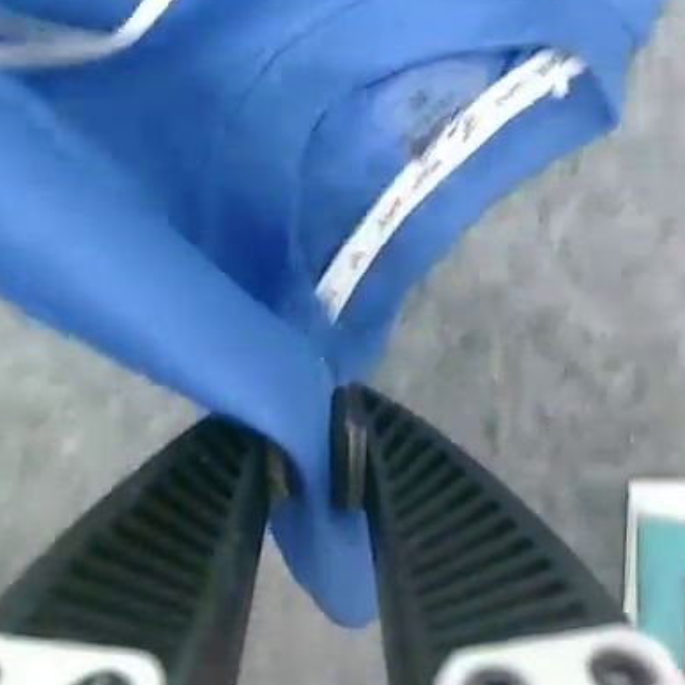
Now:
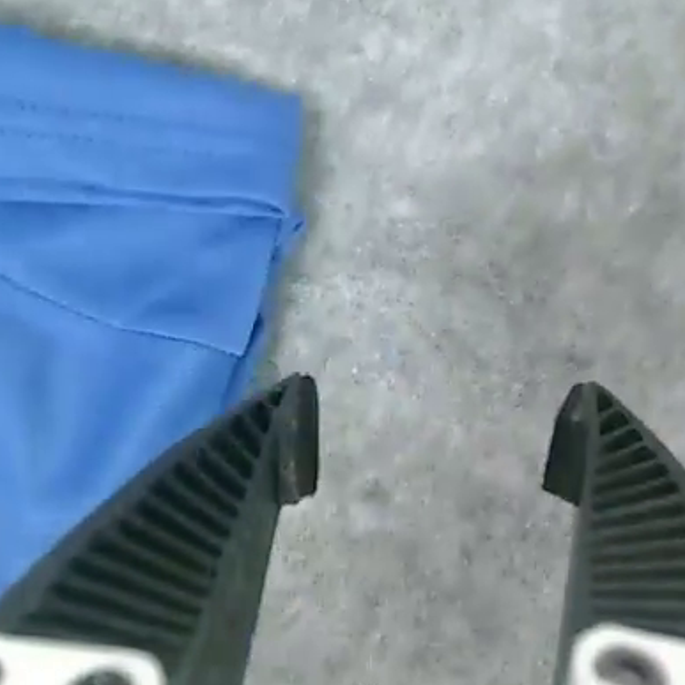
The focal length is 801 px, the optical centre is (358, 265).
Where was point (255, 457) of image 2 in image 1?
on the gripper
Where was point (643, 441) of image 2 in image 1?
on the gripper
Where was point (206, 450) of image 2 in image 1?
on the gripper
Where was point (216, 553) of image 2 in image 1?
on the gripper
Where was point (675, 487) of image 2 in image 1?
on the gripper
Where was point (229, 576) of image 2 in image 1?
on the gripper
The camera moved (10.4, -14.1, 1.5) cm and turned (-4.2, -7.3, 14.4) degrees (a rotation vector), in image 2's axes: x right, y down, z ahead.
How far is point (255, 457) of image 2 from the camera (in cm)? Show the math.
Same point in image 1: it moves with the camera, so can't triangulate
Estimated depth: about 11.6 cm
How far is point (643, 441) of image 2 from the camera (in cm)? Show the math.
Same point in image 1: it moves with the camera, so can't triangulate
Estimated depth: about 11.1 cm
